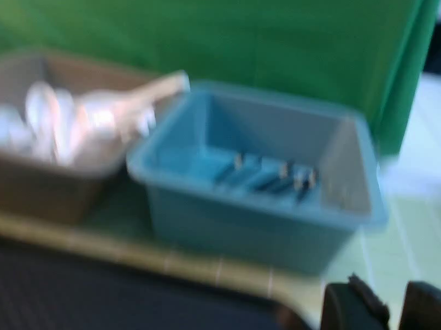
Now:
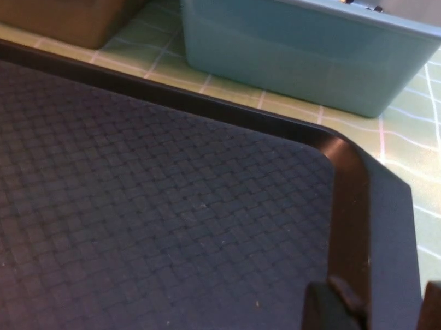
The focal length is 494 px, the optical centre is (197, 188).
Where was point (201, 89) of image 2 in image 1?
[166, 264]
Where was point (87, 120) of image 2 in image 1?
[68, 302]
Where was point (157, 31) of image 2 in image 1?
[128, 205]
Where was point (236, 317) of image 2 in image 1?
out of view
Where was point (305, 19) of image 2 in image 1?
[249, 208]
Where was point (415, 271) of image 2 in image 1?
out of view
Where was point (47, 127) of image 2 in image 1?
[32, 313]
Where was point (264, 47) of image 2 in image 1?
[218, 226]
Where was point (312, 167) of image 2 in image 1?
out of view
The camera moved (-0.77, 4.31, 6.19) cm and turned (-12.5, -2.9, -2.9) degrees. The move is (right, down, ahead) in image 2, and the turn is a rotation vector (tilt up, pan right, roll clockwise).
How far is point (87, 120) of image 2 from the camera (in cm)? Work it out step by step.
In image 1: (68, 302)
Lens distortion: small
With the camera's turn undone = (68, 302) rotated by (12.5, 2.9, 2.9) degrees = (95, 186)
Parallax in y = 186 - 120 = 66 px
Pixels from centre = 186 - 188 = -2 px
Depth = (focal length × move down - pixels from centre × move ahead) / parallax = (494 × 4.31 - (-2) × 6.19) / 66 = (2129.14 - (-12.38)) / 66 = 2141.52 / 66 = 32.4 cm
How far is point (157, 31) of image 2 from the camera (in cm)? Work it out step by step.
In image 1: (128, 205)
Lens distortion: small
With the camera's turn undone = (128, 205) rotated by (12.5, 2.9, 2.9) degrees = (154, 93)
Parallax in y = 93 - 31 = 62 px
Pixels from centre = 93 - 188 = -95 px
Depth = (focal length × move down - pixels from centre × move ahead) / parallax = (494 × 4.31 - (-95) × 6.19) / 62 = (2129.14 - (-588.05)) / 62 = 2717.19 / 62 = 43.8 cm
